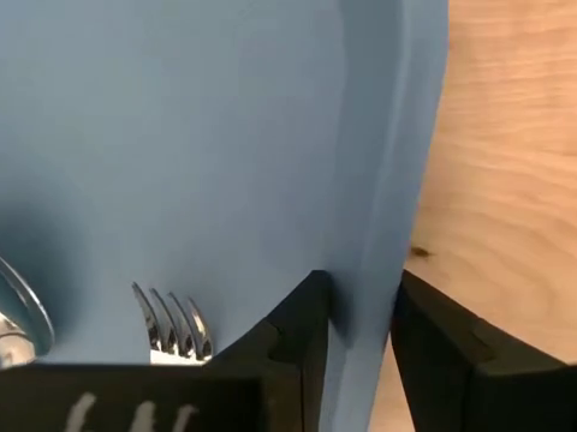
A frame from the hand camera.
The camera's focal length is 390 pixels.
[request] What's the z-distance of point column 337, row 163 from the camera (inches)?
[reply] 4.0
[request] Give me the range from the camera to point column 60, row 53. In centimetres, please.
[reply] 11.2
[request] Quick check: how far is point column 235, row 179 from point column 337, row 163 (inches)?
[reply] 1.2
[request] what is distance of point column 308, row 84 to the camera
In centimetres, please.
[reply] 9.8
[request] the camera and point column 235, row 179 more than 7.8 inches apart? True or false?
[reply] False
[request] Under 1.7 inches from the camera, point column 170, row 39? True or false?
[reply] False
